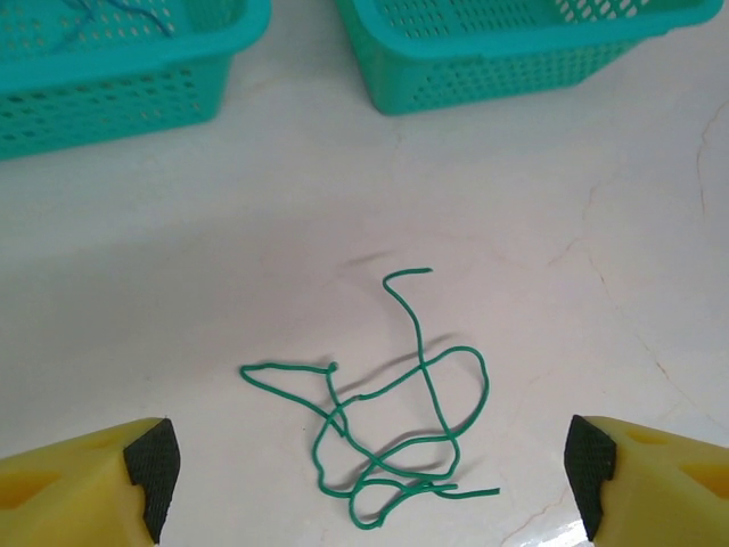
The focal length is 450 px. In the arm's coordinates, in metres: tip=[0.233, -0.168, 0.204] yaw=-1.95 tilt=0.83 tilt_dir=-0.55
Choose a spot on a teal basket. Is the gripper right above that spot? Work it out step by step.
Teal basket: at (95, 71)
Where the gripper would land: (314, 443)
Gap right in the image ≈ -0.113 m
Gap up in the image ≈ 0.160 m
Image right, in the arm's axes = (cos(yaw), sin(yaw)) = (cos(-1.95), sin(-1.95)) = (-0.370, -0.929)
Image up, in the arm's axes = (-sin(yaw), cos(yaw)) = (0.929, -0.370)
Move = gap right × image right + gap up × image up = -0.113 × (-0.370, -0.929) + 0.160 × (0.929, -0.370) = (0.190, 0.046) m
Target = tip + move = (0.233, -0.168) + (0.190, 0.046) = (0.423, -0.122) m
Distance to move = √(0.190² + 0.046²) = 0.195 m
Lined up (within 0.02 m)? 0.195 ≥ 0.02, so no
